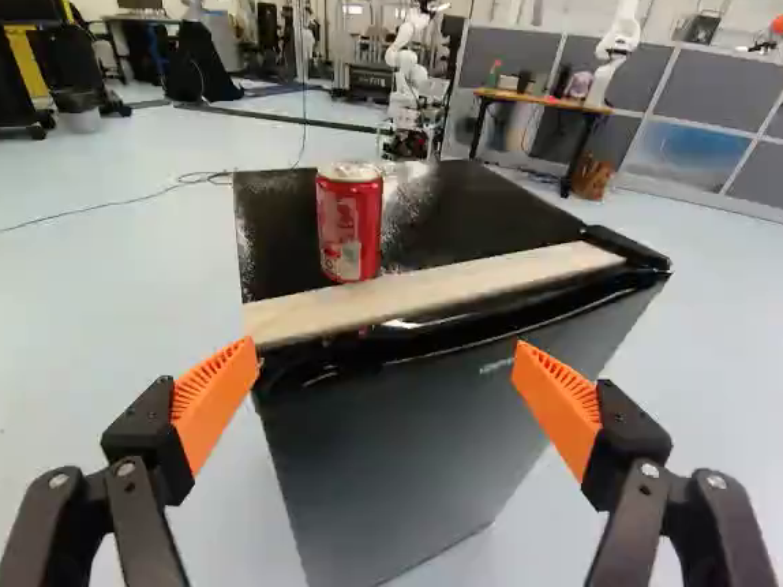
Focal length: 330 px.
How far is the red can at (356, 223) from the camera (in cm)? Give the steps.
Actual span: about 5.6 cm
Edges: (317, 223), (381, 223)
Span in pixels = 381 - 317 = 64 px
Distance = focal length * actual span / span in pixels = 330 * 5.6 / 64 = 28.9 cm
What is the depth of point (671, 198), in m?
3.129
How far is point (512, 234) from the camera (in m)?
0.433
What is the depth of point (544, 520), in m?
0.870
